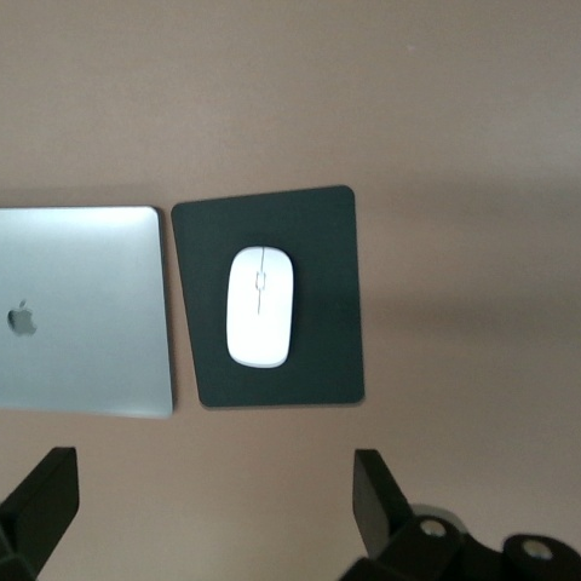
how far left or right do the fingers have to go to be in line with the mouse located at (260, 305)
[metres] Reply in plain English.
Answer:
Relative to the jaws, the side-to-side position of the mouse located at (260, 305) is 0.024 m right.
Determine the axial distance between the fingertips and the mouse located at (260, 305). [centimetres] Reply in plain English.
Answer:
In the pointing direction, the distance still to close between the jaws and the mouse located at (260, 305) is 26.1 cm.
